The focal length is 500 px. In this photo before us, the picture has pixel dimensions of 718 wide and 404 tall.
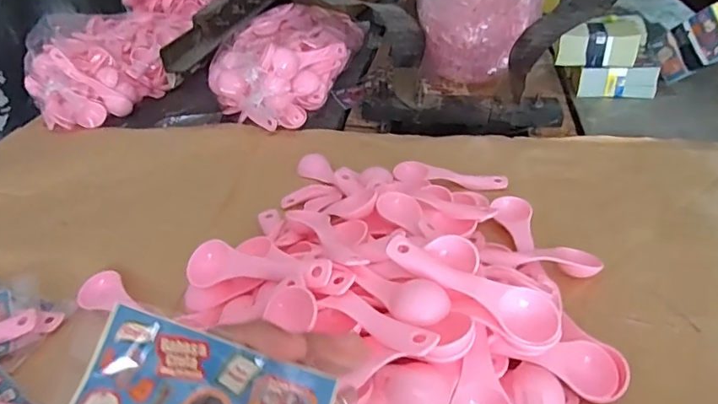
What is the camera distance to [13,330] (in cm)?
39.0

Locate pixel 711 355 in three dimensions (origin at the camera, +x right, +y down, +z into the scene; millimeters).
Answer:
(234, 102, 330)

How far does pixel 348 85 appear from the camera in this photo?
72.2cm

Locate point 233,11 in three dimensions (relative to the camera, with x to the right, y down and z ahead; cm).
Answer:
(-18.3, -27.7, 71.7)

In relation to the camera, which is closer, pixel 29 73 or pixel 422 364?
pixel 422 364

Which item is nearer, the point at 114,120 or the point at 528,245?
the point at 528,245

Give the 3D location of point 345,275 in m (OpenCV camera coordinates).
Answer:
(-0.009, 0.048, 0.326)

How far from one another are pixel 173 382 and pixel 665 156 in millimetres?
512

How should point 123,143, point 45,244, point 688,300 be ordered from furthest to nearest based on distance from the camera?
point 123,143 > point 45,244 > point 688,300

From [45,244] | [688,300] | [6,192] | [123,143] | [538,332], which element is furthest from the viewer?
[123,143]

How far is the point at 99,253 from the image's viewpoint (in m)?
0.471

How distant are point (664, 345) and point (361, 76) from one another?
1.768 feet

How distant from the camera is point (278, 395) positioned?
0.184 metres

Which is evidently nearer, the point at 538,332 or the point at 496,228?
the point at 538,332

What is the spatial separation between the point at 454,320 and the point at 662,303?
185 millimetres

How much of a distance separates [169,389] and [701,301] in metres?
0.367

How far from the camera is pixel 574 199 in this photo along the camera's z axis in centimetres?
47.5

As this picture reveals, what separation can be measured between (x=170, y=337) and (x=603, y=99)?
24.47 inches

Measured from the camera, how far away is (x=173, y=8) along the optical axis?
895 mm

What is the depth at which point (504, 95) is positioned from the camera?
61.8cm

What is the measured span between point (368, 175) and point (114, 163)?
0.986ft

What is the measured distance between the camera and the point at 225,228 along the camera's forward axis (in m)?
0.488

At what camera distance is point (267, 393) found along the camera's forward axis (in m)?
0.184
